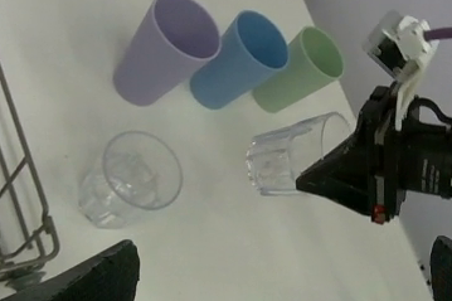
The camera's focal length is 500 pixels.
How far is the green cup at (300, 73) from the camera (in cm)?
74.7
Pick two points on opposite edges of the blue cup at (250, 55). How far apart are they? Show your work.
Actual size ≈ 14.1 cm
Edge pixels: (212, 108), (273, 24)
Size in pixels = sqrt((273 - 212)^2 + (108 - 24)^2) = 104 px
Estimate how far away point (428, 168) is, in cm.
36.7
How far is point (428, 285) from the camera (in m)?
0.892
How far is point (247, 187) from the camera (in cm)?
68.1
